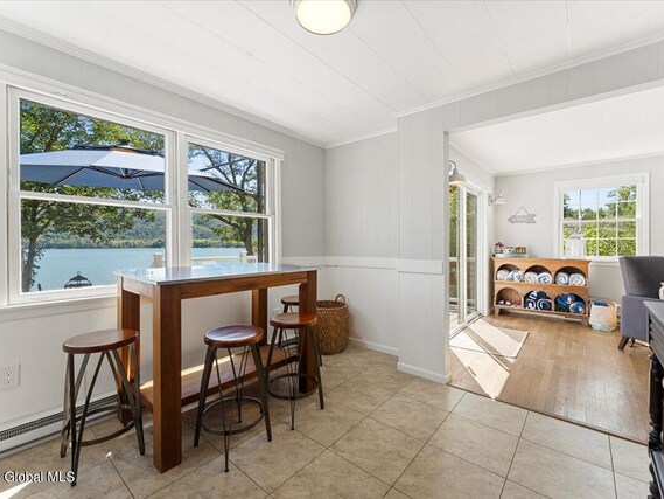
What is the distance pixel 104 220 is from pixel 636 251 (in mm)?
6539

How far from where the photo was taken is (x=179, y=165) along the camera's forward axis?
8.40ft

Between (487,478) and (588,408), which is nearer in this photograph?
(487,478)

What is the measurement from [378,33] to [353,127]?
152 cm

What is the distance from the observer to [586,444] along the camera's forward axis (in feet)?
6.05

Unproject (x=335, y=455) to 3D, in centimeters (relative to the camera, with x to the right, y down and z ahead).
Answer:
(2, 116, 175)

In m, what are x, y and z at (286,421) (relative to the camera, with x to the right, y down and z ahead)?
(-0.31, 1.16, 2.08)

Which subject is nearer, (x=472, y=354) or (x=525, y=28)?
(x=525, y=28)

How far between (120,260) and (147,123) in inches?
41.4

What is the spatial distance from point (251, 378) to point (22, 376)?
1316 mm

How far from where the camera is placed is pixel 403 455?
5.76 feet

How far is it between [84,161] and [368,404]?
263 cm

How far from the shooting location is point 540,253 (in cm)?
526

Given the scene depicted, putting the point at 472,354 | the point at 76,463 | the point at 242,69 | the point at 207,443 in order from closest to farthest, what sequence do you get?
the point at 76,463 → the point at 207,443 → the point at 242,69 → the point at 472,354

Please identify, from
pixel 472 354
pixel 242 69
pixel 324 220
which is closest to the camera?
pixel 242 69

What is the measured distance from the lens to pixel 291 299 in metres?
3.08

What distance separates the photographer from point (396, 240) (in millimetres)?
3373

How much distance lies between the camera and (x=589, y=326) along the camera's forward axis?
4.40 m

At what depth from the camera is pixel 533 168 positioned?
519 cm

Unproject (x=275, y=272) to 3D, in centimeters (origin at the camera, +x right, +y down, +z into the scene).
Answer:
(-38, 16, 209)

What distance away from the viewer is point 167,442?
162 centimetres

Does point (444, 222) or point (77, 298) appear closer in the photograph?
point (77, 298)

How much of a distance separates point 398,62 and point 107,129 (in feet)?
6.92
